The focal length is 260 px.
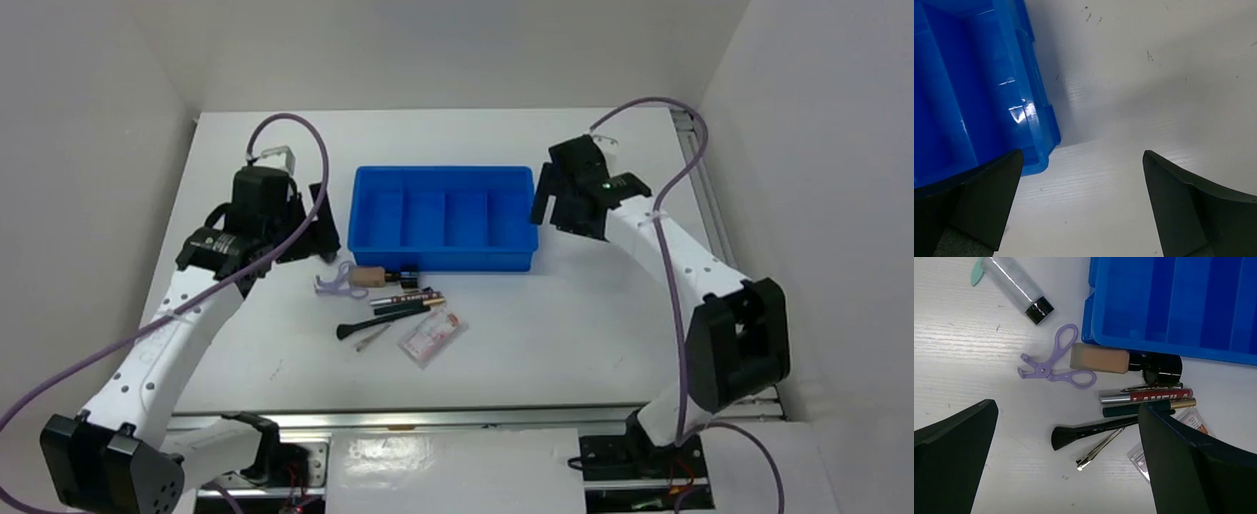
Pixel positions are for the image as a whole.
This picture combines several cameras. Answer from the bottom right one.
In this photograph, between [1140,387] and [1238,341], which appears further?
[1238,341]

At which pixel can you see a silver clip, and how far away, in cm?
(1098, 450), 35.6 cm

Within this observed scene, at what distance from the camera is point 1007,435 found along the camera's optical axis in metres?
0.330

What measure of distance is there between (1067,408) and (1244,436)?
275mm

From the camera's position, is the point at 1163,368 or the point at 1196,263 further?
the point at 1196,263

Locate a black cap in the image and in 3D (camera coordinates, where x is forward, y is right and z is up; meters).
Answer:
(1168, 368), at (0.323, 0.100, 0.020)

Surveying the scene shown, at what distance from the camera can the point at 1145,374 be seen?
0.352 m

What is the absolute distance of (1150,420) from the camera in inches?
5.05

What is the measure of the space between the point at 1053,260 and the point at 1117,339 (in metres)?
0.142

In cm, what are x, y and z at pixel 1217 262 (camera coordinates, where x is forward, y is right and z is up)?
(35.0, 17.6, 16.4)

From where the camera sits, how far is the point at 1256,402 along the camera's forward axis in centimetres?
40.4

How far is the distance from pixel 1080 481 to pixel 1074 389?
126 millimetres

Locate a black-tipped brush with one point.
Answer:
(1086,431)

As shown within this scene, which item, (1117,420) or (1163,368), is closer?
(1163,368)

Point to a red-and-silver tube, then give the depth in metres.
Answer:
[1147, 395], 0.351 metres

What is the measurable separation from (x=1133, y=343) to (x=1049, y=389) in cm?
12.7

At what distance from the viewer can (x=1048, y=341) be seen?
0.328m

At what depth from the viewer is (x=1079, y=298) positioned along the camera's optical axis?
329 mm

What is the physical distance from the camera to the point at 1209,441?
0.299ft

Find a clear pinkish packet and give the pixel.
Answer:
(1139, 456)

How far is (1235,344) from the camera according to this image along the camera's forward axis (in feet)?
1.256

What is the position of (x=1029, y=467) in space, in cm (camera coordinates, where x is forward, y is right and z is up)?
(34.1, -7.2, -10.6)
